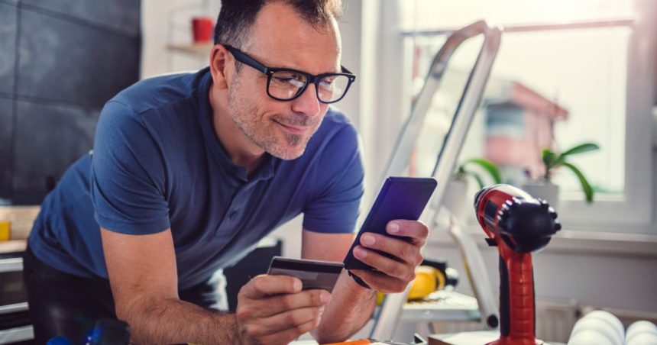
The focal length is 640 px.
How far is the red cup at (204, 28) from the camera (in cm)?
270.5
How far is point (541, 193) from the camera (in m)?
2.22
